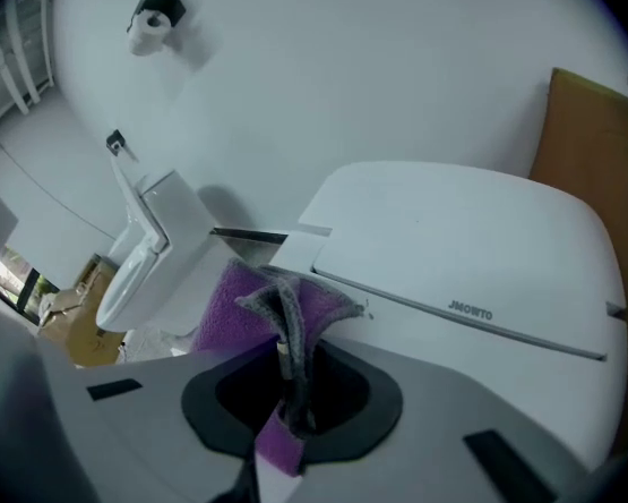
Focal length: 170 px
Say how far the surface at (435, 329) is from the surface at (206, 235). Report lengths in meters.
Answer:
0.800 meters
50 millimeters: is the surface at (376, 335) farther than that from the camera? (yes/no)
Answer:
yes
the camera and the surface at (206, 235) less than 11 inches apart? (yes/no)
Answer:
no
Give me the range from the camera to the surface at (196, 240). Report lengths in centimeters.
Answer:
62.5 centimeters
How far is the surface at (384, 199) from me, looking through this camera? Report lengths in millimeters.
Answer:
178 millimeters
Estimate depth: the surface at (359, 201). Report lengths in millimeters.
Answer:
189 millimeters
